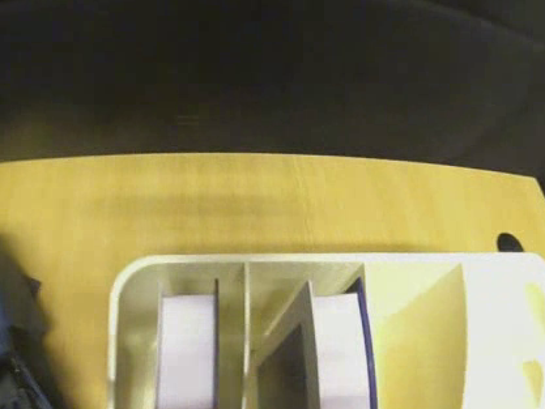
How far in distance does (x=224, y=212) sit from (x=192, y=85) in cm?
17.3

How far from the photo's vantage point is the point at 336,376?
0.601ft

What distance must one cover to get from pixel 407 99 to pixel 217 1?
24.2 centimetres

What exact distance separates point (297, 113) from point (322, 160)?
0.376 feet

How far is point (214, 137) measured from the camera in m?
0.486

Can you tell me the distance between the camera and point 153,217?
467 mm

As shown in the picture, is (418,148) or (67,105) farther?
(418,148)

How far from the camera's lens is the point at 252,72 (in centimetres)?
37.7

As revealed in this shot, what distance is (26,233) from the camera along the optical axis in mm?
431

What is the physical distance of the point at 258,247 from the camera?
468 millimetres

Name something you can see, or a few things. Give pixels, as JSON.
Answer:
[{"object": "bookshelf", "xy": [434, 365]}]

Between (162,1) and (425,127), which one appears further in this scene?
(425,127)

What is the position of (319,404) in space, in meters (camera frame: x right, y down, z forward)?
(0.029, 0.100, 0.175)

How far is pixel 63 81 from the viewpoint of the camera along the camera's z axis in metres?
0.339

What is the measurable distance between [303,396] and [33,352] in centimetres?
30.6

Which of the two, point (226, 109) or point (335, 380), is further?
point (226, 109)

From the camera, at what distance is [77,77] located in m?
0.339

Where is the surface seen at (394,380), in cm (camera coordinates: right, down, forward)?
(13.5, 18.0, 37.2)
